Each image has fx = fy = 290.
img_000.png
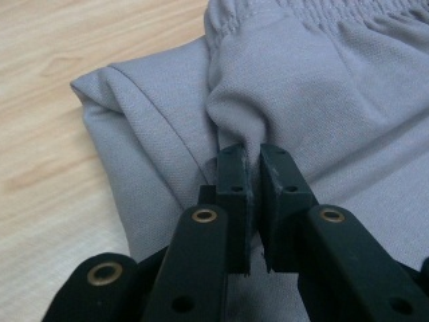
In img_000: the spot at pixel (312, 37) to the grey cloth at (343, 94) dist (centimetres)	2.9
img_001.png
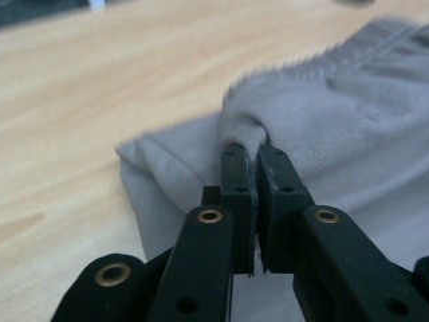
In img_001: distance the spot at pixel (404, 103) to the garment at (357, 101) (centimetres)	1.8
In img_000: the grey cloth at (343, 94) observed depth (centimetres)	10.1
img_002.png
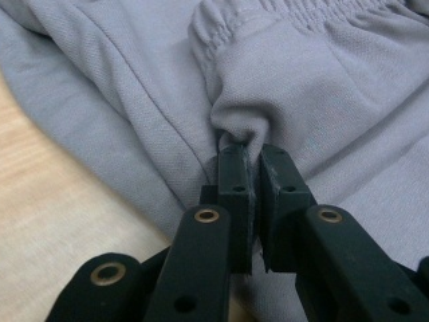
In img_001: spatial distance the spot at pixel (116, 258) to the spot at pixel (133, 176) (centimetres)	11.4
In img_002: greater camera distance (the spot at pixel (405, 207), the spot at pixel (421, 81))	spot at pixel (421, 81)
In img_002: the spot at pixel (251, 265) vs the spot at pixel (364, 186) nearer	spot at pixel (251, 265)
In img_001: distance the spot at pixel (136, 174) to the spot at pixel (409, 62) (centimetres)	15.3
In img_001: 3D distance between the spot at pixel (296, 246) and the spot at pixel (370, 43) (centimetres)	12.0
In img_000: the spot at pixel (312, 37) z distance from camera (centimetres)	11.3
